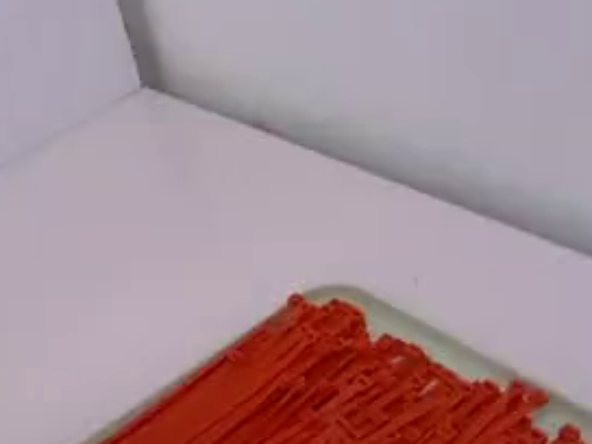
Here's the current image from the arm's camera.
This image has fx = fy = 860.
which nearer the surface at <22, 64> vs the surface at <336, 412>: The surface at <336, 412>.
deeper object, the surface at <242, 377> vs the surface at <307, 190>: The surface at <307, 190>.
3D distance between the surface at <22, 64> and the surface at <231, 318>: 40.5 centimeters.
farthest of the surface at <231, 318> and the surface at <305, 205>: The surface at <305, 205>.
